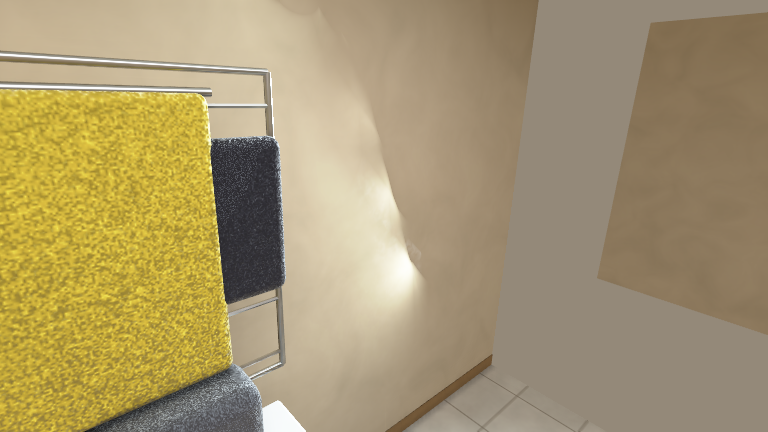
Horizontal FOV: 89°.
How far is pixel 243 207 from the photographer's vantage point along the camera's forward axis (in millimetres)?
955

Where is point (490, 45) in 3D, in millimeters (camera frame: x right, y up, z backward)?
(547, 876, -2030)

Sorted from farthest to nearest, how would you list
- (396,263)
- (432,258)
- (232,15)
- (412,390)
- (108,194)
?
1. (412,390)
2. (432,258)
3. (396,263)
4. (232,15)
5. (108,194)

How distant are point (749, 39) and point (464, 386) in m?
3.566

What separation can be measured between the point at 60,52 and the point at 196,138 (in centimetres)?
43.8

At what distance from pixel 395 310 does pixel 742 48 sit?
3.623 metres

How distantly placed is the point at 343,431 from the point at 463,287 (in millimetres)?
1041

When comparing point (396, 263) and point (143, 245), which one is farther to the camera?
point (396, 263)

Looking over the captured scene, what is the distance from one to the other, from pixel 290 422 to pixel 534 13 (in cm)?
234.0

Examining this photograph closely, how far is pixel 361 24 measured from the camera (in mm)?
1477

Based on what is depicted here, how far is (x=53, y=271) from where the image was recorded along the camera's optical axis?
2.394ft

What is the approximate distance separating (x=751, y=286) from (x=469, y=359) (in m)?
2.758

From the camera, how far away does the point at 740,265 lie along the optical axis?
11.436 ft

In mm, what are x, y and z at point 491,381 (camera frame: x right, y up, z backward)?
(754, -1161, -2773)

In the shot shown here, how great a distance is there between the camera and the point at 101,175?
74.4 centimetres

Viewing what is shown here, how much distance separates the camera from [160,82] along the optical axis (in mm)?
1086

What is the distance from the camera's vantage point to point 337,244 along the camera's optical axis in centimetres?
165.7

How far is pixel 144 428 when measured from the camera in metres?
0.858

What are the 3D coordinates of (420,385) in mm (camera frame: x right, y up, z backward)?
(218, -1013, -2361)

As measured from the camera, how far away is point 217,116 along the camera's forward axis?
120.9 cm

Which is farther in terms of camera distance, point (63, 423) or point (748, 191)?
point (748, 191)

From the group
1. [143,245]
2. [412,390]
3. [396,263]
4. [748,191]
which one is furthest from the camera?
[748,191]

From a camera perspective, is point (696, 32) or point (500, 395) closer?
point (500, 395)
